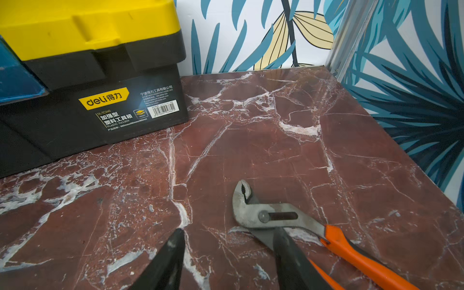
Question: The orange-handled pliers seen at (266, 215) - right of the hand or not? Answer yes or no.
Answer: yes

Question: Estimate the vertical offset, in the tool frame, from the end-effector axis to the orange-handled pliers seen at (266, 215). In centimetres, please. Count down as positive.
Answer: 4.9

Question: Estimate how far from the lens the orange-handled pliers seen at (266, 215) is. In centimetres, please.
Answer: 16.7

